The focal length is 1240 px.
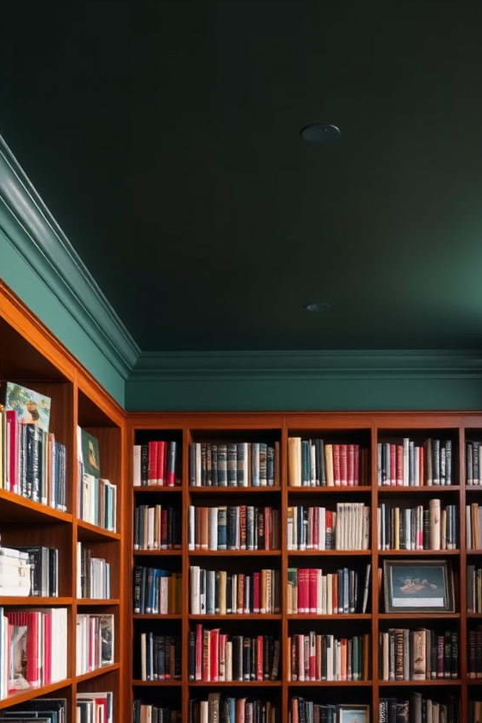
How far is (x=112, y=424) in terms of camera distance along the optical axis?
7071 mm

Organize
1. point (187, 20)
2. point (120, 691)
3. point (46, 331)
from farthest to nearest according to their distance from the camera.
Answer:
point (120, 691), point (46, 331), point (187, 20)

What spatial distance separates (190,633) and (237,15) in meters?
4.89

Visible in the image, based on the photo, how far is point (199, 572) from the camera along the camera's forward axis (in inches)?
284

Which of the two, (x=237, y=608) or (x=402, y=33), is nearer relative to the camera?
(x=402, y=33)

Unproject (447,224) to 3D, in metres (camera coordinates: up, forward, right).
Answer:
(0.53, 4.73, 0.79)

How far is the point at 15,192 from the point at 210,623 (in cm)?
390

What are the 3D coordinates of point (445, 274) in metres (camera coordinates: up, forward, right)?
(0.39, 5.48, 0.91)

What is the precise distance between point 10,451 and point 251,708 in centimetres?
334

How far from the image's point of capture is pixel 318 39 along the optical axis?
3.13 metres

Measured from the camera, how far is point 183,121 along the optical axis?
3.73 meters

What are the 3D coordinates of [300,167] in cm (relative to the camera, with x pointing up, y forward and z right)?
(65, 413, 20)

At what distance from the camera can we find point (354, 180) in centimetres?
425

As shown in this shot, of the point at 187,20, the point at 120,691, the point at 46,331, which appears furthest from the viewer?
the point at 120,691

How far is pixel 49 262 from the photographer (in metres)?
4.92

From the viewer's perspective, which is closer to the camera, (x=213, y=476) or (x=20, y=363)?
(x=20, y=363)

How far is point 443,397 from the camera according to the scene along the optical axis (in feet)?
24.2

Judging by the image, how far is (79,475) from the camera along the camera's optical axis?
18.4 ft

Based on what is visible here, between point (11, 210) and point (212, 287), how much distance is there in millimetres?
1646

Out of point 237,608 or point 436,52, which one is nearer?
point 436,52

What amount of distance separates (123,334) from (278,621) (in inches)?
77.9

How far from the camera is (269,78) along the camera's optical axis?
134 inches

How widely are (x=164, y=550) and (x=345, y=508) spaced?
107cm
